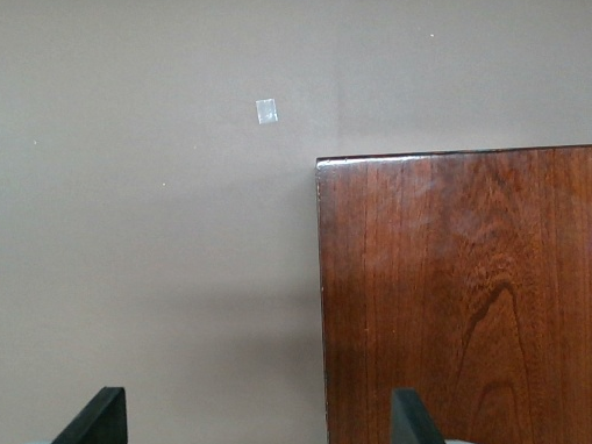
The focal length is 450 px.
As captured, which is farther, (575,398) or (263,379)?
(263,379)

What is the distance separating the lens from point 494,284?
388 millimetres

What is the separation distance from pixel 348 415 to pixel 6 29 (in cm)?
62.9

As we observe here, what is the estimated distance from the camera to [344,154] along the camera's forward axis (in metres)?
0.59

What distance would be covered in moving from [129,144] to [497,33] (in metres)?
0.49

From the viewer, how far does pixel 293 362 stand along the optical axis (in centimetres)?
61.0

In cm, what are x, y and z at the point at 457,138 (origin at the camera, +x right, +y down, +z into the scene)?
(20.8, -10.7, 58.4)

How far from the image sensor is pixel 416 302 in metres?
0.39

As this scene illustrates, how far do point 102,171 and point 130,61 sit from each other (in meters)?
0.15

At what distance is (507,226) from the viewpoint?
38.4 centimetres

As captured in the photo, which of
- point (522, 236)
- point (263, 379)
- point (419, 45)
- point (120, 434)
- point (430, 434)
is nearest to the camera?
point (430, 434)

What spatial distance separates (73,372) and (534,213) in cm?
60.8

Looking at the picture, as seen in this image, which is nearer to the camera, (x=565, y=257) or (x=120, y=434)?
(x=120, y=434)

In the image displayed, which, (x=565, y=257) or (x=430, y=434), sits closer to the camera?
(x=430, y=434)

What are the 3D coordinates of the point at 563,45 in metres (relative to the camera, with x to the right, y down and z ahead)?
(0.335, -0.221, 0.571)

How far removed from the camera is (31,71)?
588 millimetres

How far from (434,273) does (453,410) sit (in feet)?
0.41

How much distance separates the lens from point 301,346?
1.996ft

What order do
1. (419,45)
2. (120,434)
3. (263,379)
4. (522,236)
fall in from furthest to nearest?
(263,379)
(419,45)
(522,236)
(120,434)

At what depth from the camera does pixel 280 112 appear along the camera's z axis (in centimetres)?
58.6

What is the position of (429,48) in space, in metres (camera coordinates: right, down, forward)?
(0.169, -0.220, 0.576)

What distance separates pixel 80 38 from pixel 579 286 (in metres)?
0.63

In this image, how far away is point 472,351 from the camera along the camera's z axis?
1.290 feet
